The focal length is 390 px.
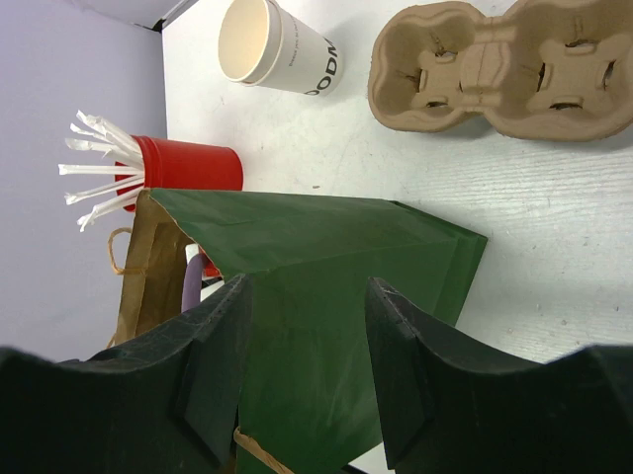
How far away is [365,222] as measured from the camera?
0.283 m

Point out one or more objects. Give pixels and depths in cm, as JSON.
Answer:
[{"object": "pulp cup carrier", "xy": [495, 69], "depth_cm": 29.0}]

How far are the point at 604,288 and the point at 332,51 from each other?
0.352 m

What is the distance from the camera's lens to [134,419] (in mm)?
54

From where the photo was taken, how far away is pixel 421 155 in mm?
395

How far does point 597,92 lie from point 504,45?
7.5cm

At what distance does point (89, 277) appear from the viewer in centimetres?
71.4

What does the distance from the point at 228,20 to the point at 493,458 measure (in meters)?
0.451

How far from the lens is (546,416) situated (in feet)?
0.131

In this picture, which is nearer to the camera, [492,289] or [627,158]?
[627,158]

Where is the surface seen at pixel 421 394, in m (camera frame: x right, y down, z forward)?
(0.020, 0.030, 0.072)

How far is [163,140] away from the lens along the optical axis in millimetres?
537

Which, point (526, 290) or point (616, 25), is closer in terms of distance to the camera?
point (616, 25)

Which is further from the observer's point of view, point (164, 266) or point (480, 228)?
point (480, 228)

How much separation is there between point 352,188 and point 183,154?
246 millimetres

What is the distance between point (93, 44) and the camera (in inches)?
28.65

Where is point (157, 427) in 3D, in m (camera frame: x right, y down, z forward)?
(-0.024, 0.030, 0.060)

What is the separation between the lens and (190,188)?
1.778 feet
